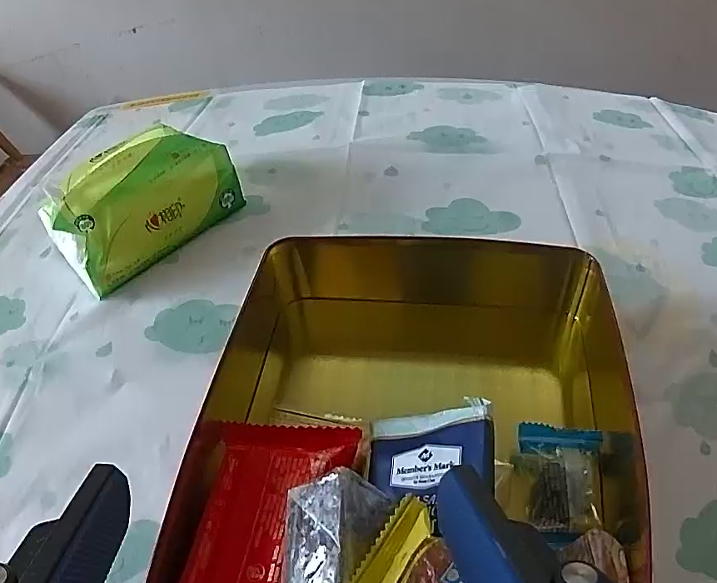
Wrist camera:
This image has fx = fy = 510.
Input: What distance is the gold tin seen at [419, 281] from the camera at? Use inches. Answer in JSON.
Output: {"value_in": 10.9}
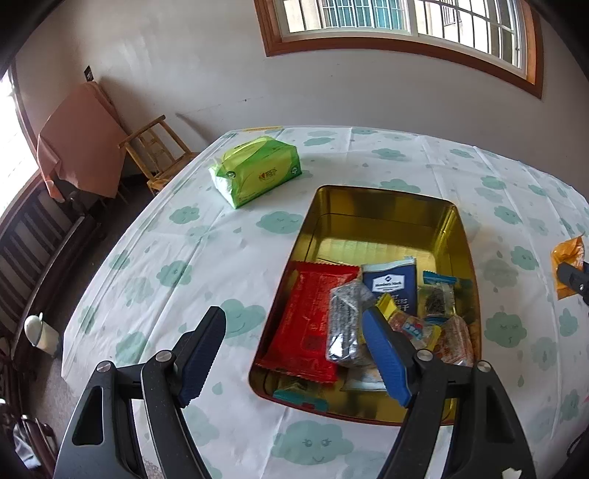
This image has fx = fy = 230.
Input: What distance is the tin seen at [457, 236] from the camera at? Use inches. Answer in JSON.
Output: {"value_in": 8.1}
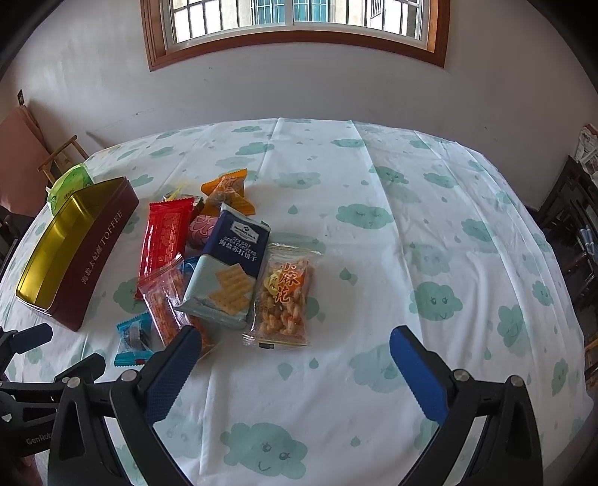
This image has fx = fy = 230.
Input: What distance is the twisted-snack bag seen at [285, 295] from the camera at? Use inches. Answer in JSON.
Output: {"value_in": 7.2}
